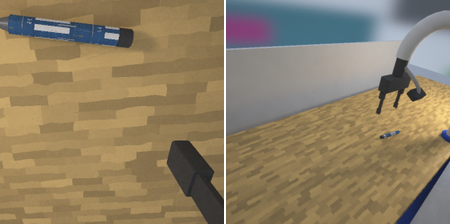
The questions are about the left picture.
How far off is the marker @ (65, 30) from whoever took this picture in inches?
Answer:
7.6
Does pixel (118, 38) or pixel (202, 67) sit farther from the camera?
Answer:
pixel (202, 67)
Camera-to-pixel (158, 114) range in inches?
Answer:
10.7
Give an estimate of the distance between the marker @ (65, 30) and pixel (158, 114). Use inches.
Answer:
5.3
Can you tell how far pixel (156, 10) is from the camera in inches?
Answer:
8.5
distance from camera to pixel (156, 102) in inches?
Answer:
10.3
